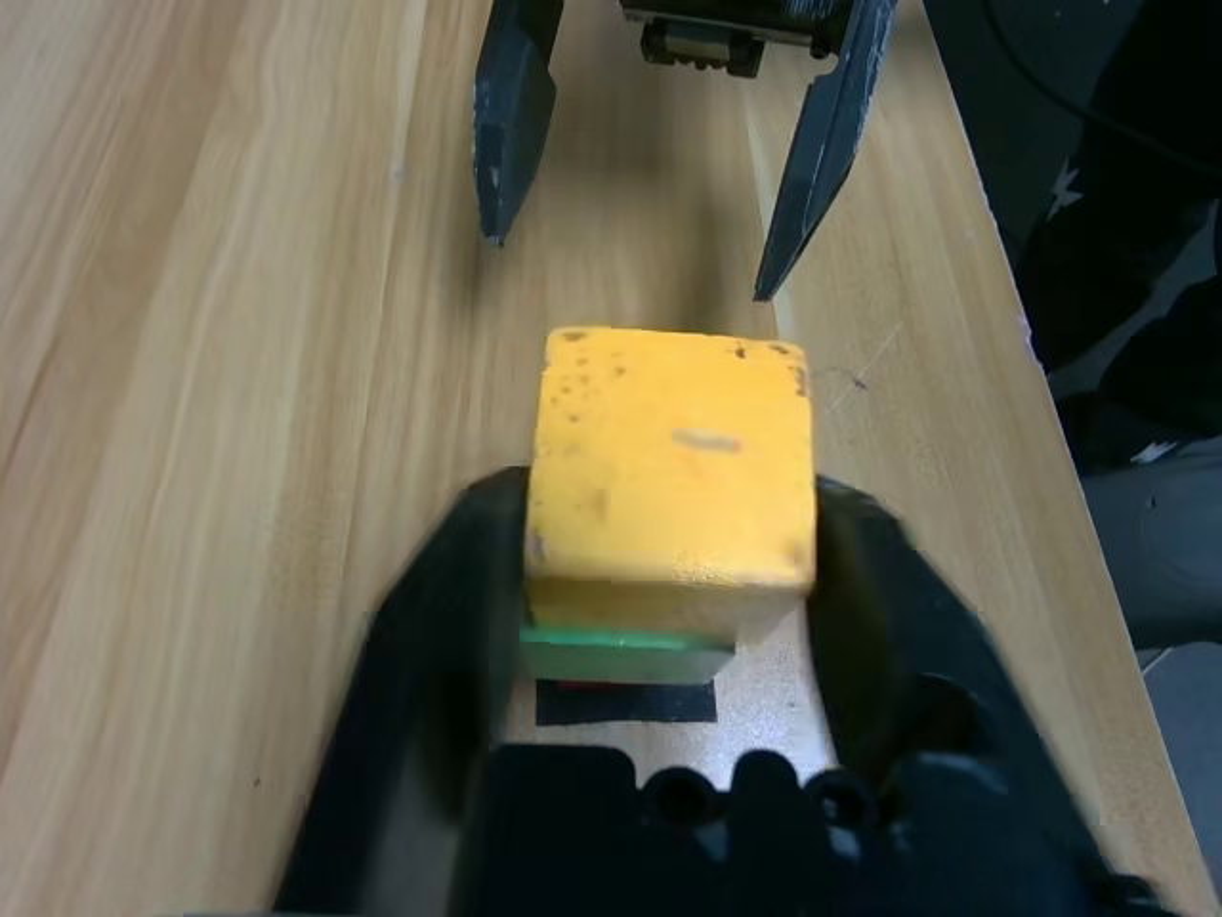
A grasp on the yellow block at (673, 476) requires a jaw opening of about 4.1 cm.
